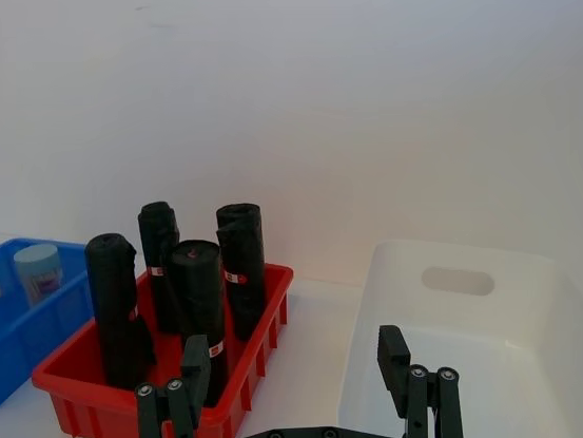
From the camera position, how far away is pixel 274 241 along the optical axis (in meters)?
0.614

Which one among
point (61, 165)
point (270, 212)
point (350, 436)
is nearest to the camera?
point (350, 436)

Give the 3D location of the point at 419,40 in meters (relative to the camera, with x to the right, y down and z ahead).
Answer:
(0.142, -0.199, 0.462)

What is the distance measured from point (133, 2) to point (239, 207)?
0.323 metres

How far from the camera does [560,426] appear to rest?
37.0cm

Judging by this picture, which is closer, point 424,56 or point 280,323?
point 424,56

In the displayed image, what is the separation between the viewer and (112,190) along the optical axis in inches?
25.69

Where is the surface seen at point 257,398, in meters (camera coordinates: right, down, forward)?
(-0.034, 0.180, 0.416)

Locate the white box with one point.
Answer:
(475, 254)

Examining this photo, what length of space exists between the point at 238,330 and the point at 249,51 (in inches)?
13.46

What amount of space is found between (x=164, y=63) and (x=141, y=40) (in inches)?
1.73

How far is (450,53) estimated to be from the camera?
0.458 meters

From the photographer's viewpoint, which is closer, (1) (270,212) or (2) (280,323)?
(2) (280,323)

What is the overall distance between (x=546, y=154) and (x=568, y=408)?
265 mm

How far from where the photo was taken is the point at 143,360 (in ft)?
1.364

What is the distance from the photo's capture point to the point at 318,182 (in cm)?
56.0

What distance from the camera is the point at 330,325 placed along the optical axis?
52.0 centimetres

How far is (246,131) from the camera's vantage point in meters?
0.558
